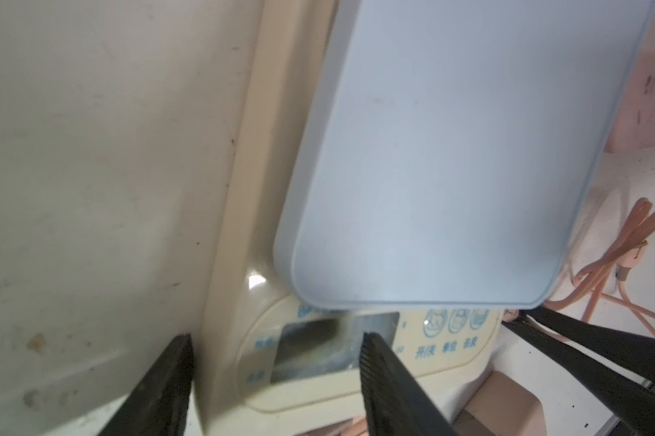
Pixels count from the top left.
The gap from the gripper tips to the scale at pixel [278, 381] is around 8 mm.
